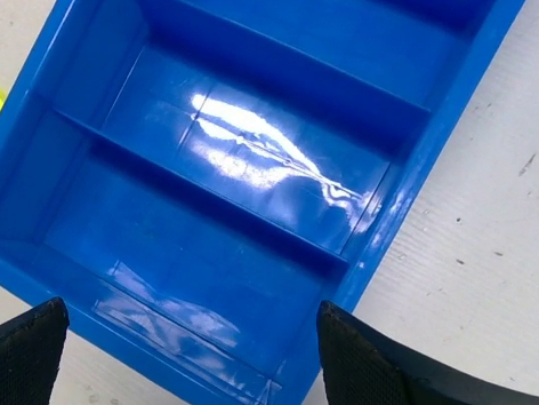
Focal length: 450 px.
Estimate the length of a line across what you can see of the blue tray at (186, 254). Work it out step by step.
Actual size ≈ 20.3 cm
Edges: (48, 16), (405, 215)
Apparent size = sqrt((405 - 48)^2 + (215 - 16)^2) = 409 px
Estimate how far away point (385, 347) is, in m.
0.10
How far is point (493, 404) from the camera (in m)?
0.07
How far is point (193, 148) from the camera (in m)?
0.29
